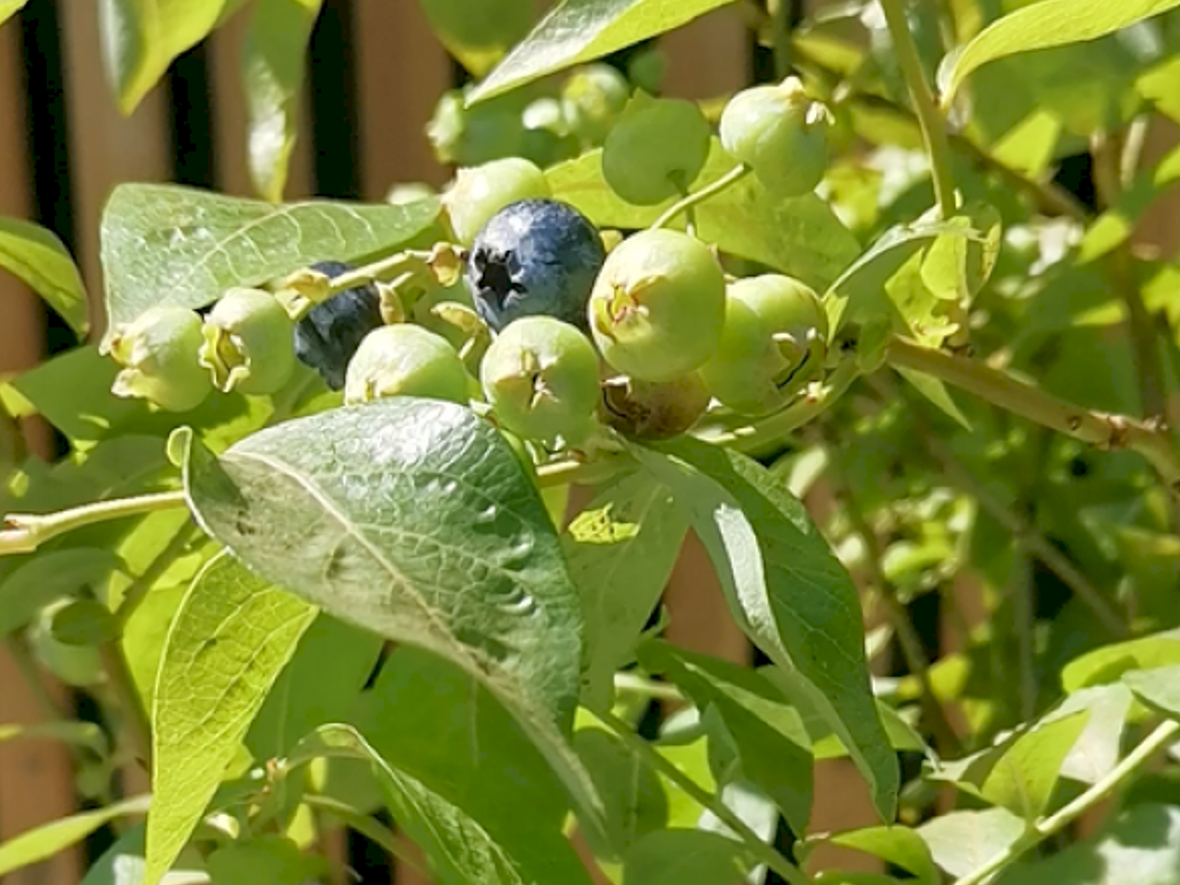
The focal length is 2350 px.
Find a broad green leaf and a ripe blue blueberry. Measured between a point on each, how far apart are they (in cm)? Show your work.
Broad green leaf: pixel (411, 546), depth ≈ 18.5 cm
Ripe blue blueberry: pixel (536, 265), depth ≈ 22.0 cm
Difference in the image plane ≈ 2.5 cm
Depth difference = 22.0 - 18.5 = 3.5 cm
Straight-line distance = √(difference in the image plane² + depth difference²) = √(2.5² + 3.5²) = 4.3 cm
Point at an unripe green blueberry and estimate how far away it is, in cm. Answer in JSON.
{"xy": [659, 308], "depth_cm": 20.4}
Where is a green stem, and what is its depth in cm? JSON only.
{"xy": [916, 79], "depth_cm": 23.0}
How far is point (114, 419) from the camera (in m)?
0.281
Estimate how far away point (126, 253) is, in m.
0.236
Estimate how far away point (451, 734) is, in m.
0.240
